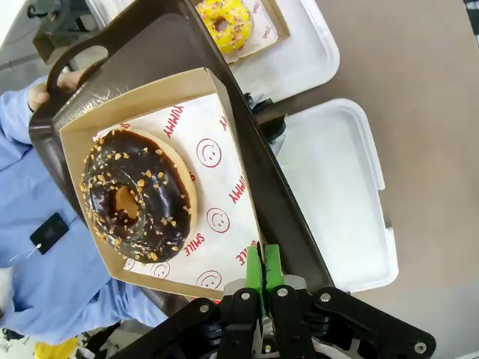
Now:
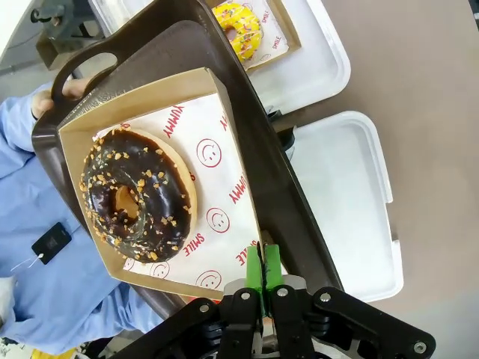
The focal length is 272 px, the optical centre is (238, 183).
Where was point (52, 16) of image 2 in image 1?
[48, 12]
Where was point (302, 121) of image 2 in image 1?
[293, 109]
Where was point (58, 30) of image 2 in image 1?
[54, 25]
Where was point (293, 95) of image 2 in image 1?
[284, 83]
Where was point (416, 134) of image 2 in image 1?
[407, 121]
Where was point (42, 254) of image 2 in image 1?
[40, 244]
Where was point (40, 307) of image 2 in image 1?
[39, 297]
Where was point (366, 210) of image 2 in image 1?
[358, 197]
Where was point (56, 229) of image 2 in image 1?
[53, 219]
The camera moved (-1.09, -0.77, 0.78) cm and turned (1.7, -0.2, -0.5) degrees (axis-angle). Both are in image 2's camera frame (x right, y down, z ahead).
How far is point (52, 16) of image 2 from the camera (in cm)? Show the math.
Match in image 1: (48, 12)
Lens distortion: too large to triangulate
Estimated depth: about 84.1 cm
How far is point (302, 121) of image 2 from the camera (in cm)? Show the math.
Match in image 1: (293, 109)
Lens distortion: small
With the camera's turn undone = (293, 109) rotated by (-1.7, 0.2, 0.5) degrees = (294, 118)
Parallax in x = 294 - 302 = -8 px, too small to triangulate
Estimated depth: about 42.8 cm
